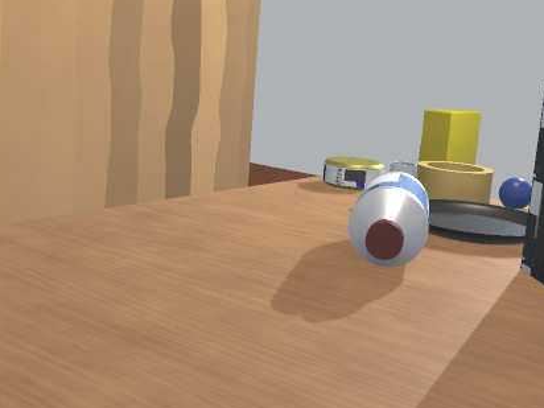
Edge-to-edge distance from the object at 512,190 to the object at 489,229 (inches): 2 inches
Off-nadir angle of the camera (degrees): 78°
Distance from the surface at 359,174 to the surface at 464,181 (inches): 6 inches
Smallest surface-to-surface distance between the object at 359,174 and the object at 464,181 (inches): 2 inches
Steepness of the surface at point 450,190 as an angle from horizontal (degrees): 90°
